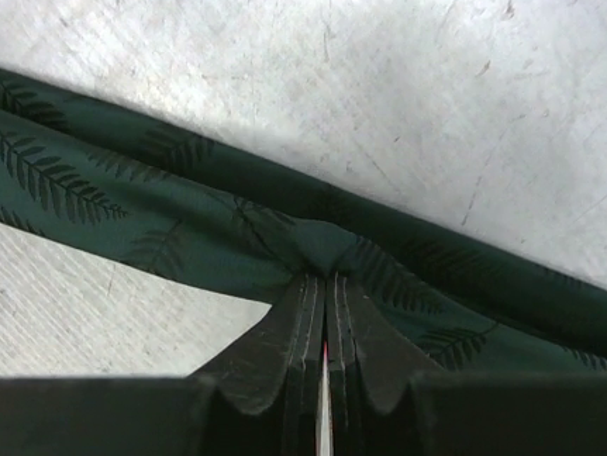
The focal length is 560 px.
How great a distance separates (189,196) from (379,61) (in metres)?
0.068

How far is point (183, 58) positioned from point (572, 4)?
11.4 cm

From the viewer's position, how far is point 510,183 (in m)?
0.169

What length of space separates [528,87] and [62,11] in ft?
0.464

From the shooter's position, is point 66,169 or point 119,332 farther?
point 119,332

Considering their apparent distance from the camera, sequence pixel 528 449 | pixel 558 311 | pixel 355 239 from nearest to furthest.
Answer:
pixel 528 449 → pixel 355 239 → pixel 558 311

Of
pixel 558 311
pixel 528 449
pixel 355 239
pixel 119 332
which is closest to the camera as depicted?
pixel 528 449

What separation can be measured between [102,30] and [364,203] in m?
0.095

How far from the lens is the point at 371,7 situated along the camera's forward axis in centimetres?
15.7

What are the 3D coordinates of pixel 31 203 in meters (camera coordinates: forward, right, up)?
(0.170, -0.082, 0.008)

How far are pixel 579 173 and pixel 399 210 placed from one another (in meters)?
0.056

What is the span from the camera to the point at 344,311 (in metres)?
0.111

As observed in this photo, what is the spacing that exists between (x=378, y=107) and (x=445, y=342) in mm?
74

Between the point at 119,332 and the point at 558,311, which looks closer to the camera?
the point at 558,311

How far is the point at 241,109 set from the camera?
17.1cm

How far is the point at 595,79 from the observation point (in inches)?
6.17

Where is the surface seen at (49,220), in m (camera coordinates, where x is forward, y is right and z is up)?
(0.172, -0.077, 0.002)

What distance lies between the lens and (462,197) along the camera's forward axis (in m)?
0.172

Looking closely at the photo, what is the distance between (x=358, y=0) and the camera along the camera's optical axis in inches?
6.17

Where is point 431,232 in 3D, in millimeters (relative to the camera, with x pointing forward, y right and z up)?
(173, 40, -1)

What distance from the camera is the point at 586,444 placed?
30 millimetres

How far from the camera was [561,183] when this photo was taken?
168 mm
